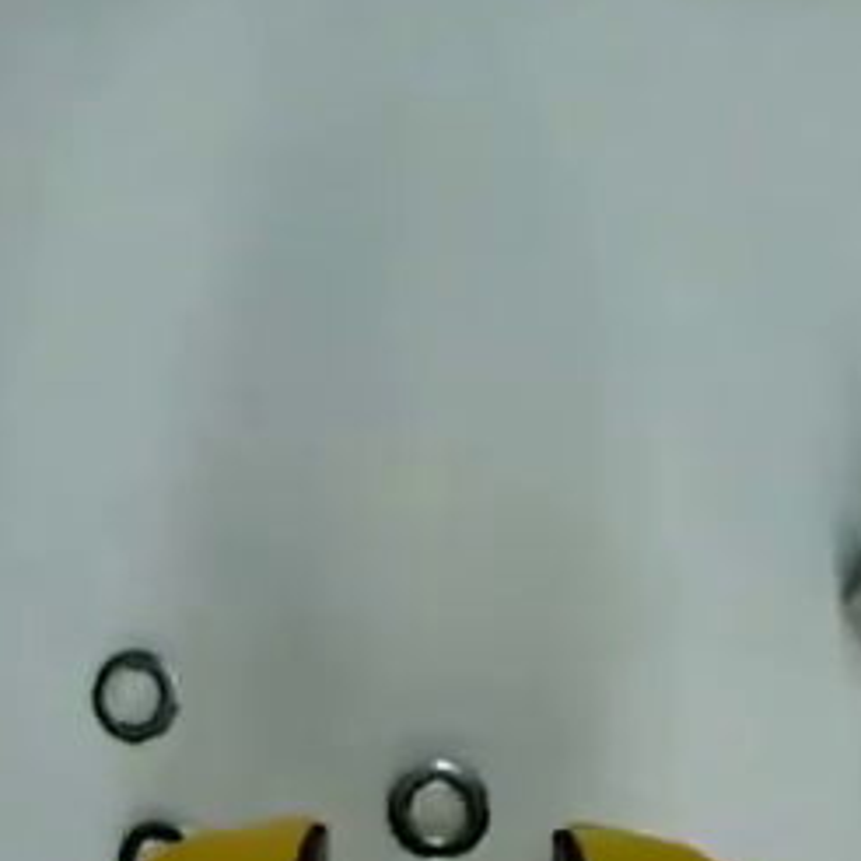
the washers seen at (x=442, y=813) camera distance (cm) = 13
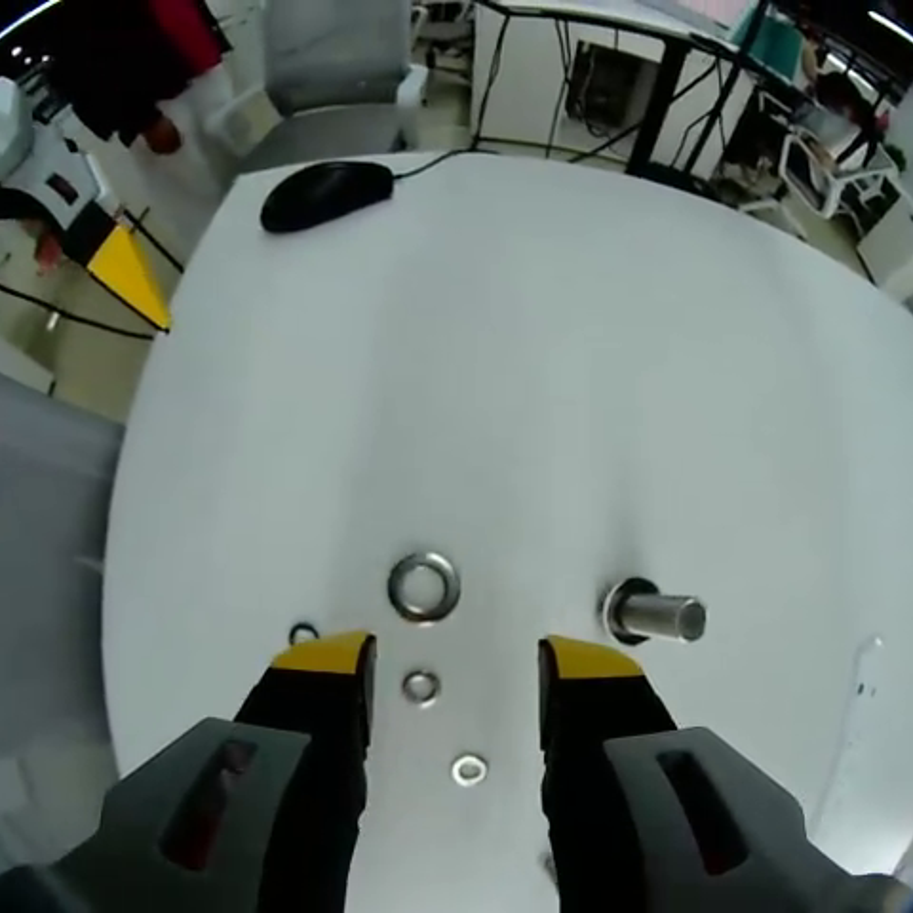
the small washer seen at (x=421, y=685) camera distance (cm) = 18
